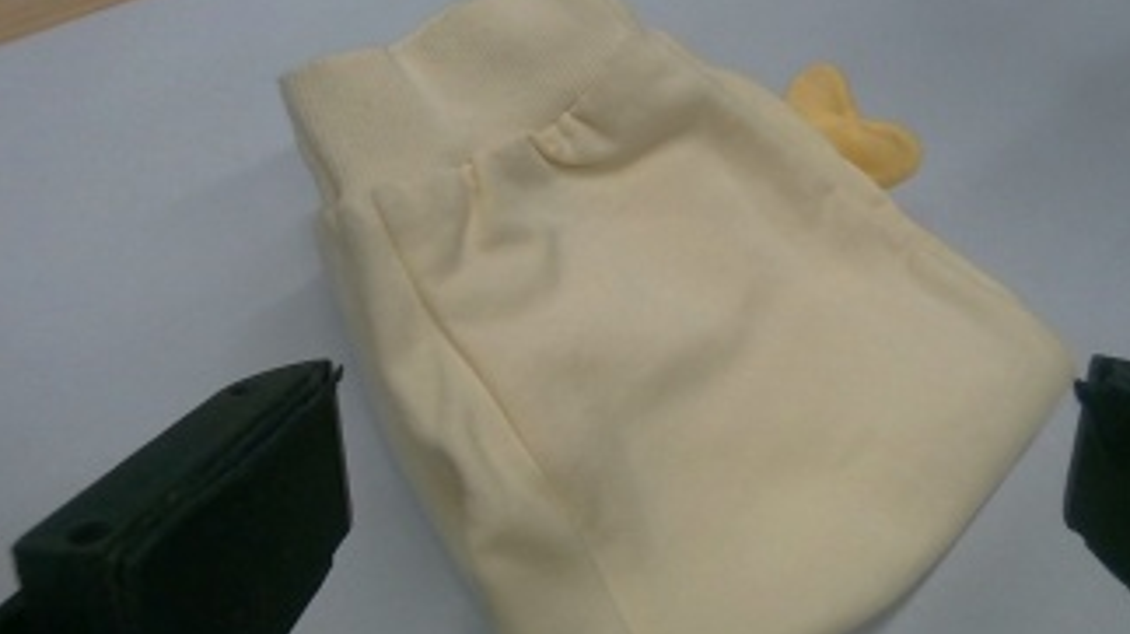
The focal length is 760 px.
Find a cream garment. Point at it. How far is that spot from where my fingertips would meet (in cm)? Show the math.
Where the fingertips would meet: pixel (691, 390), depth ≈ 11.4 cm
Cream garment: pixel (715, 387), depth ≈ 18.7 cm
Ahead = object depth − fingertip depth = 18.7 − 11.4 = 7.3 cm
Right of the fingertips ≈ 1.2 cm
Down from the fingertips ≈ 0.4 cm
Straight-line distance = √(ahead² + right² + down²) = √(7.3² + 1.2² + 0.4²) = 7.4 cm
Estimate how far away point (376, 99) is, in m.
0.180
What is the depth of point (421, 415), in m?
0.158
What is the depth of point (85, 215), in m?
0.231
